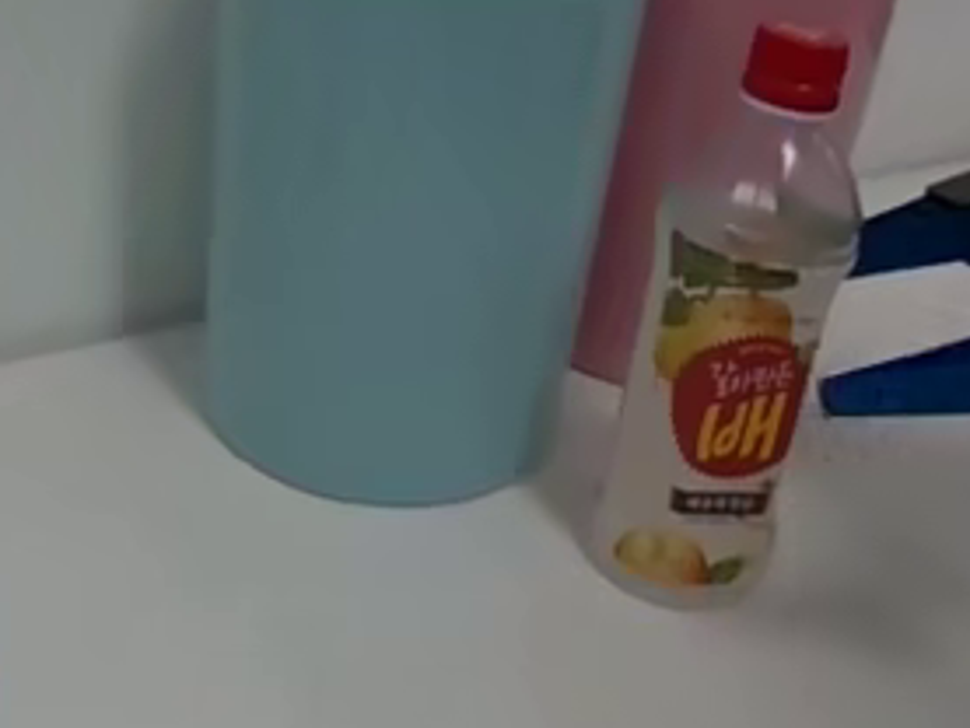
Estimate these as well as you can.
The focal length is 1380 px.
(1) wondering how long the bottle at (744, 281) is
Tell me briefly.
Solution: At its longest, the bottle at (744, 281) measures roughly 19.4 cm.
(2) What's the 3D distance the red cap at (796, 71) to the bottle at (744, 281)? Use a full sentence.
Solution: A string stretched from the red cap at (796, 71) to the bottle at (744, 281) would measure 6.6 cm.
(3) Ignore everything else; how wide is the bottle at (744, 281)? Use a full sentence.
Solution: The physical width of the bottle at (744, 281) comes out to 5.6 cm.
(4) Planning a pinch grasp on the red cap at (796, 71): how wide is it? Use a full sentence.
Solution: The width across the red cap at (796, 71) works out to 2.9 cm.
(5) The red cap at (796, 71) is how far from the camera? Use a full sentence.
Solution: The range from the camera to the red cap at (796, 71) is 41.5 cm.
